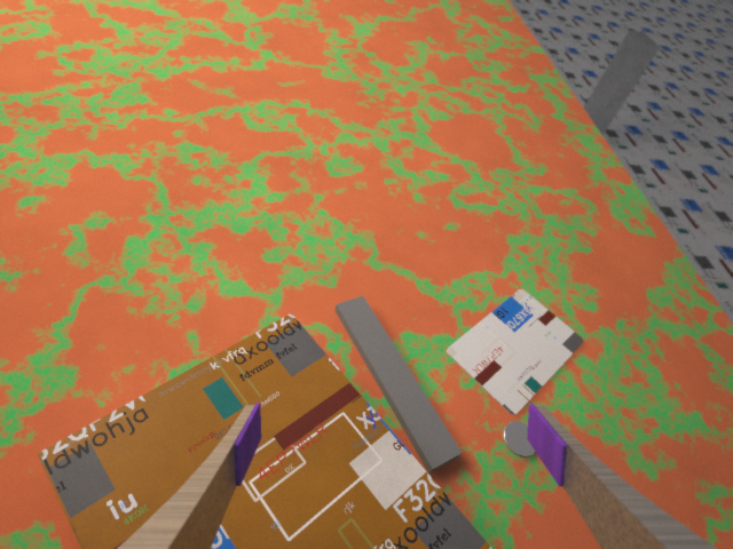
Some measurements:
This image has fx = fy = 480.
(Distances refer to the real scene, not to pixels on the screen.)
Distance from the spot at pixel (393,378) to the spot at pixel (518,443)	76 mm
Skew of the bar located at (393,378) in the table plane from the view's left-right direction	61°
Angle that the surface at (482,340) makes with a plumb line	90°
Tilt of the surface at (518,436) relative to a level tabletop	0°
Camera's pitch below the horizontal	49°
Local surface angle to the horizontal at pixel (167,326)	0°
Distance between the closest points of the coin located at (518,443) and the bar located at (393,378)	30 mm
